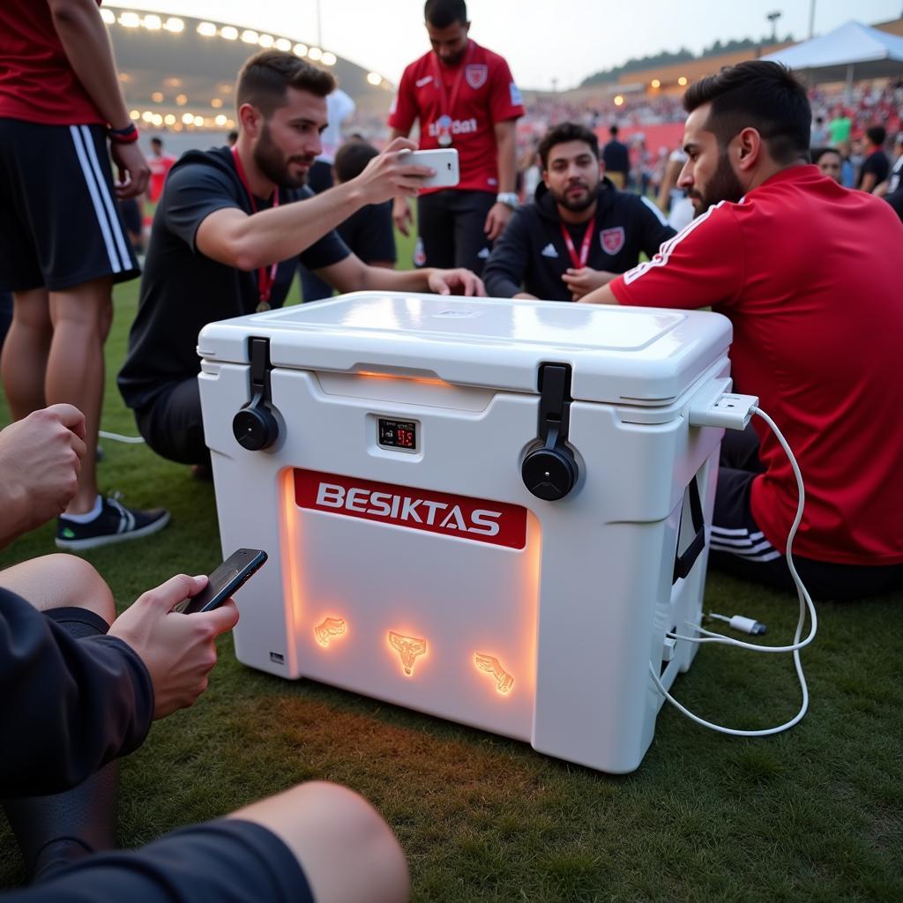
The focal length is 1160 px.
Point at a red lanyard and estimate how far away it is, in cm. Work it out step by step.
Position in the image: (263, 272)
Edges: (235, 147), (268, 308)
Apparent size = √((268 − 235)² + (308 − 147)²) = 164 px
True size ≈ 32.3 cm
Depth = focal length × true size / apparent size = 1160 × 32.3 / 164 = 228.5 cm
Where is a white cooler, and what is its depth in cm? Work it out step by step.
Position in the image: (465, 512)
Edges: (201, 400), (700, 588)
Apparent size = √((700 − 201)² + (588 − 400)²) = 533 px
True size ≈ 68.4 cm
Depth = focal length × true size / apparent size = 1160 × 68.4 / 533 = 148.9 cm
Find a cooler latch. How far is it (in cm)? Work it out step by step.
Position in the image: (553, 436)
Edges: (549, 499), (556, 364)
Apparent size = √((556 − 549)² + (499 − 364)²) = 135 px
True size ≈ 15.9 cm
Depth = focal length × true size / apparent size = 1160 × 15.9 / 135 = 136.6 cm
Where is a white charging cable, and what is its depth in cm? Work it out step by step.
Position in the image: (798, 585)
Edges: (744, 735), (774, 422)
Apparent size = √((774 − 744)² + (735 − 422)²) = 314 px
True size ≈ 43.0 cm
Depth = focal length × true size / apparent size = 1160 × 43.0 / 314 = 158.9 cm
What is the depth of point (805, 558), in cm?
188.4
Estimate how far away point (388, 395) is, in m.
1.471
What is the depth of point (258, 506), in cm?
160.5
